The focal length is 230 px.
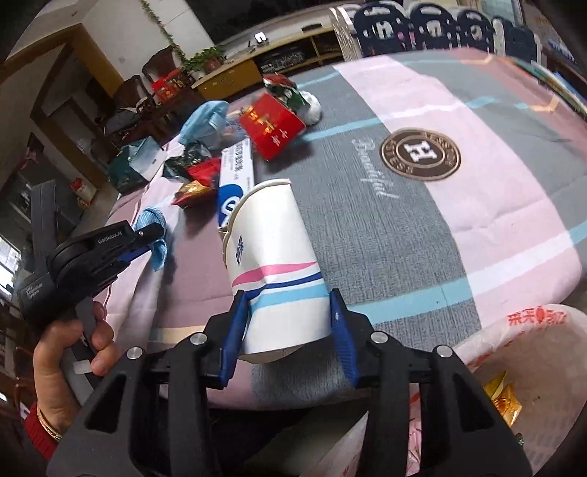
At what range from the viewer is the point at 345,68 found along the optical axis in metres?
0.353

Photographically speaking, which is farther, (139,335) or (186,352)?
(139,335)

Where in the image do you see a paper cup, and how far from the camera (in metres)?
[271, 264], 0.106 metres

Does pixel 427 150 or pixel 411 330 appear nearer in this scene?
pixel 411 330

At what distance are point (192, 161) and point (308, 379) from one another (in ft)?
0.888

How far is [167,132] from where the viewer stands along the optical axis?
207.4 centimetres

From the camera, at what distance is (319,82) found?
0.345m

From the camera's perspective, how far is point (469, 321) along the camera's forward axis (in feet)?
0.323

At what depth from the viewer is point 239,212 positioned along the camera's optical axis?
128 millimetres

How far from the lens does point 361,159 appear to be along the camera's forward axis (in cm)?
20.1

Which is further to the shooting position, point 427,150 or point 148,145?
point 148,145

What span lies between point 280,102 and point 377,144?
0.441 feet

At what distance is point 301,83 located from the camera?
0.371 m

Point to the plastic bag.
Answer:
[514,367]

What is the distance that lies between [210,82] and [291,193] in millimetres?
2291

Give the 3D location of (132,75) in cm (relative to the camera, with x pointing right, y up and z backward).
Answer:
(-194.6, 200.4, -170.4)

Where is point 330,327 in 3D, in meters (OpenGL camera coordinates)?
(0.018, -0.041, -0.098)

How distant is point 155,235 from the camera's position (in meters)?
0.210

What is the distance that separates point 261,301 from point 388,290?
0.083 m
